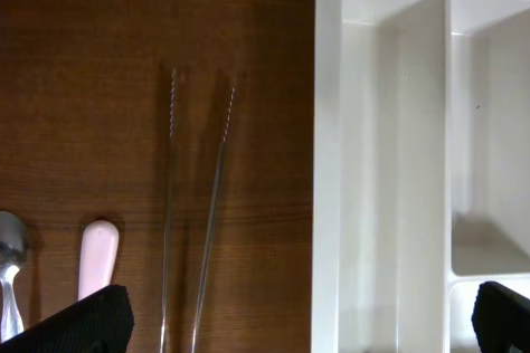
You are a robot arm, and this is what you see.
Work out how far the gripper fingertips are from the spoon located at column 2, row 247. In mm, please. 234
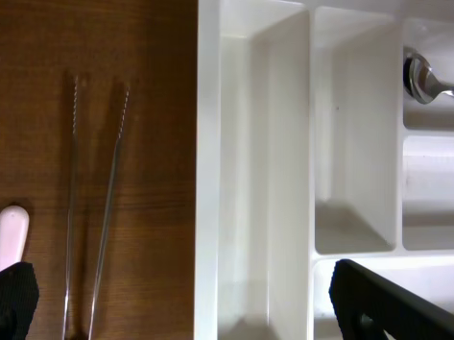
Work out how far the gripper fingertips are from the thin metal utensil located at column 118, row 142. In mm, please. 183
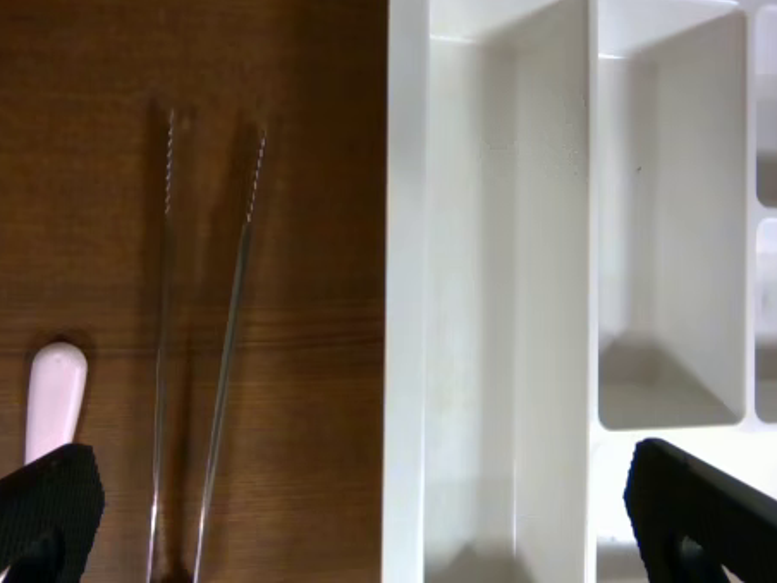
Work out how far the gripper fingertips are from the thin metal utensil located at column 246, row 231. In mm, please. 183
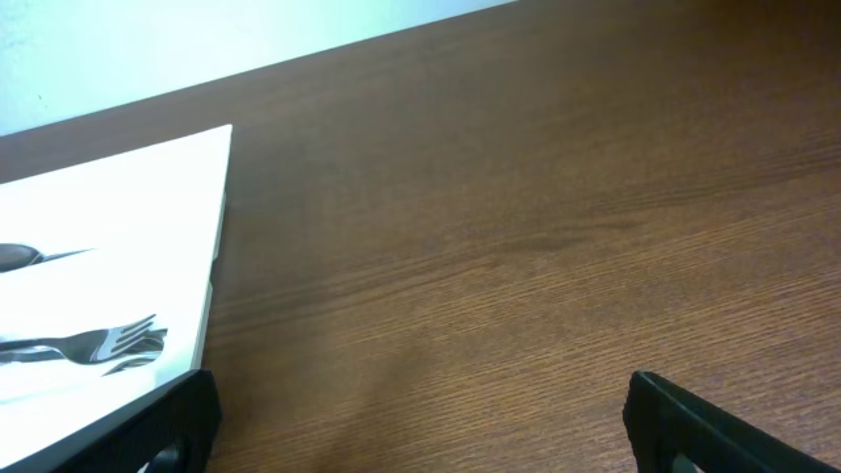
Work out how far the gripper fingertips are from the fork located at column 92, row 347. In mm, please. 289
